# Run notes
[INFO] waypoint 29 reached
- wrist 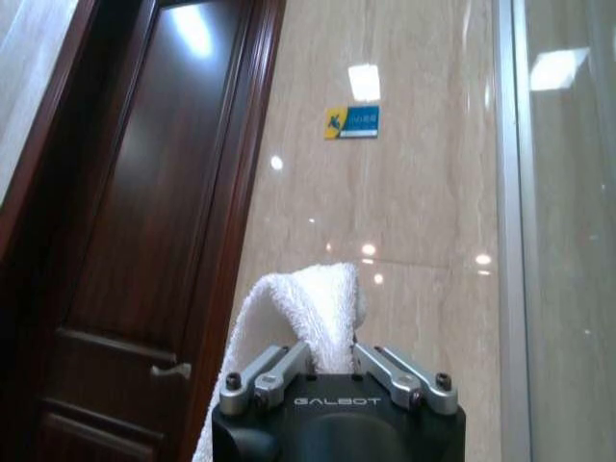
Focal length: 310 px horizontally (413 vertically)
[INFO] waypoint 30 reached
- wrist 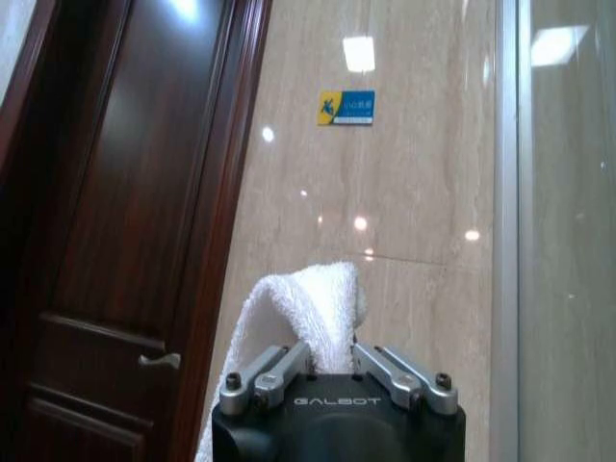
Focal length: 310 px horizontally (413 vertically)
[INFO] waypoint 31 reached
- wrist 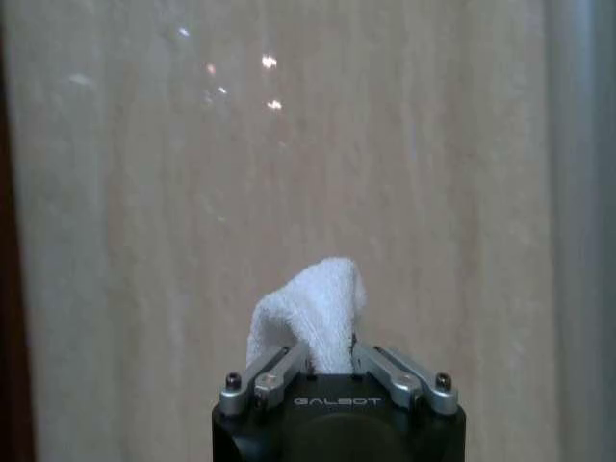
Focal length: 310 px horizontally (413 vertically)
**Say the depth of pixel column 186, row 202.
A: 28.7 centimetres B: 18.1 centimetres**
A

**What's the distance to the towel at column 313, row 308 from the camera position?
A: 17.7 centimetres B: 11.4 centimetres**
A

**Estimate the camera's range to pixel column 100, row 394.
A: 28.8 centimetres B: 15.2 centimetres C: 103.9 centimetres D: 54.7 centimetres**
A

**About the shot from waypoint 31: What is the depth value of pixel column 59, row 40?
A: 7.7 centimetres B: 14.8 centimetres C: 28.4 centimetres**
C

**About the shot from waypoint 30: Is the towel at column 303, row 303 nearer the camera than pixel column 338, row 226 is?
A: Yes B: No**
A

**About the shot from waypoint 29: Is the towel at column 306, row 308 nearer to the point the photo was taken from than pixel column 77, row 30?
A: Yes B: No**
A

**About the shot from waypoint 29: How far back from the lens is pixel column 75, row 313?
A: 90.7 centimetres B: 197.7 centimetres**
A

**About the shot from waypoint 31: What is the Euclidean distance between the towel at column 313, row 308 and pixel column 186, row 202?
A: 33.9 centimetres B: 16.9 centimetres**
B

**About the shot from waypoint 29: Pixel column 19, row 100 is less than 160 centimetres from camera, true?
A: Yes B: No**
A

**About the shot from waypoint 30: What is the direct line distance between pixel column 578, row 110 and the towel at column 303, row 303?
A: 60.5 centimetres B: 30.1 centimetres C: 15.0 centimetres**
A

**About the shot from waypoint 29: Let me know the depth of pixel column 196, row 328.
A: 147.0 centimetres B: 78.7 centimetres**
B

